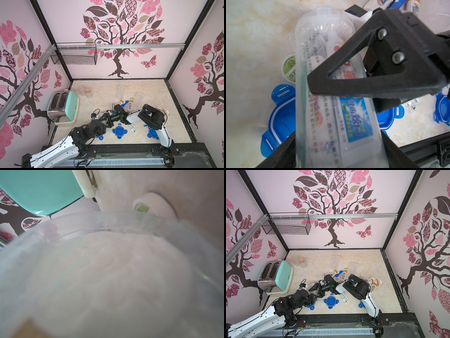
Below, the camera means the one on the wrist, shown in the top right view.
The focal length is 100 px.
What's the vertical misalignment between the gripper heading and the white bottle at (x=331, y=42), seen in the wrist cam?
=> 7.8 centimeters up
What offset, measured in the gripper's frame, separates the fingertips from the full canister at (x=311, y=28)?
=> 2.6 centimeters left, 8.9 centimeters up, 4.9 centimeters forward
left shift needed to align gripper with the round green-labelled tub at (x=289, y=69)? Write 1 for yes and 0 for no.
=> 1
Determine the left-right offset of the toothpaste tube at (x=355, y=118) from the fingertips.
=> 1.3 centimeters right
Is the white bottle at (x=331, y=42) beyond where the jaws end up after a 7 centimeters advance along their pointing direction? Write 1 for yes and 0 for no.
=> 0
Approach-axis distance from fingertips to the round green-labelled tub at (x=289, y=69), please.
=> 8.9 centimeters
